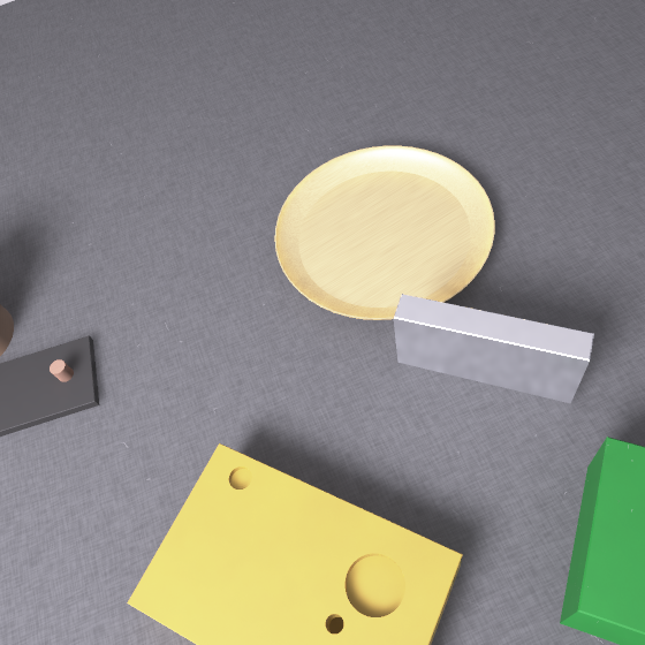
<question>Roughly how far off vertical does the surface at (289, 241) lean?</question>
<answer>62 deg.</answer>
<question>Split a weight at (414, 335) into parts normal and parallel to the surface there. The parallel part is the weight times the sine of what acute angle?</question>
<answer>90 deg.</answer>
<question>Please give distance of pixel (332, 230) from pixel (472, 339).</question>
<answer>20 centimetres.</answer>
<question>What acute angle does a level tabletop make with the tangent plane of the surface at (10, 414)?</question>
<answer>0 deg.</answer>
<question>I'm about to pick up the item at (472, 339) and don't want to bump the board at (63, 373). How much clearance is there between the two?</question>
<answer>25 centimetres.</answer>
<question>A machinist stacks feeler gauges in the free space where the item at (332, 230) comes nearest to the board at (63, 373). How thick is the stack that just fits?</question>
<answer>18 centimetres.</answer>
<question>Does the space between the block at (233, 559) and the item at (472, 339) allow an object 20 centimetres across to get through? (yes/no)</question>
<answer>No.</answer>
